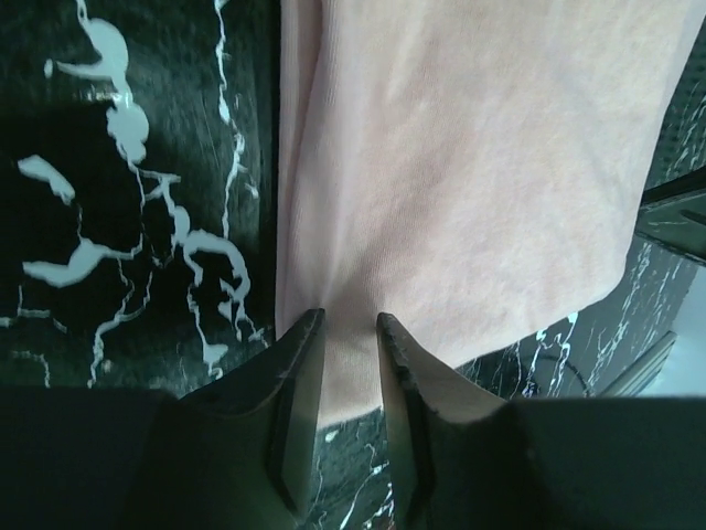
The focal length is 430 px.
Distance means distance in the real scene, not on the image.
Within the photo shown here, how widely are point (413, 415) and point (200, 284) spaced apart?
0.258ft

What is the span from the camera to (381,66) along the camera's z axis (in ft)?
0.405

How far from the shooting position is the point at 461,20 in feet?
0.437

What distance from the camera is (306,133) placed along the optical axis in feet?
0.393

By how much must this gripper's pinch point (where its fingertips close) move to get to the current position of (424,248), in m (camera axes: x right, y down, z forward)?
(0.027, -0.027, 0.007)

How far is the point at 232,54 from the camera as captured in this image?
0.104m

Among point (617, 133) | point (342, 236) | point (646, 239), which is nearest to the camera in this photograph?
point (342, 236)

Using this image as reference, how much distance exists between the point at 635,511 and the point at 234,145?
0.362 ft

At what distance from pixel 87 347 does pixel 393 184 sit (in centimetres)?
10.0

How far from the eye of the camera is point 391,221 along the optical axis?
0.146 m

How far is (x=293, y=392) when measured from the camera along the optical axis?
0.085 metres

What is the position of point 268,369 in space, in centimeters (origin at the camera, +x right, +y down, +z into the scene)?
(-1.8, 2.1, 9.2)

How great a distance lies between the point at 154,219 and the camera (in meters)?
0.108

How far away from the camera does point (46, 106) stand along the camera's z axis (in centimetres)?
8.6

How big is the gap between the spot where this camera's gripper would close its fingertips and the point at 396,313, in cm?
2.1

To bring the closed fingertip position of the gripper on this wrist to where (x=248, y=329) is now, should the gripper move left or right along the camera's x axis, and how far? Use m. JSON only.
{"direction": "left", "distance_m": 0.033}

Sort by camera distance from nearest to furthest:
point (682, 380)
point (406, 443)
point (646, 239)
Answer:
point (406, 443)
point (646, 239)
point (682, 380)

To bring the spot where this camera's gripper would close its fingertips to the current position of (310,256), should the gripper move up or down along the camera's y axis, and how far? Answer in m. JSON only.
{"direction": "up", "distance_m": 0.023}

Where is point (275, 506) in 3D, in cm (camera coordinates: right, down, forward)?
(-1.4, 4.1, 7.3)

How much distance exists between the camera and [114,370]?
0.382 ft

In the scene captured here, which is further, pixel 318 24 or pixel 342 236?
pixel 342 236

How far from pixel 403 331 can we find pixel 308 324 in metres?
0.028

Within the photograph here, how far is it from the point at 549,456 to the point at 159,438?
1.24 inches

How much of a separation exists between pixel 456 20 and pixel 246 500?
0.139 metres

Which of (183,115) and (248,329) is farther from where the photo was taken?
(248,329)

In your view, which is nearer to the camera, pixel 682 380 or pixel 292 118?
pixel 292 118

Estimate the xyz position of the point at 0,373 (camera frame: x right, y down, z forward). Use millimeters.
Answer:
(-83, 24, 99)
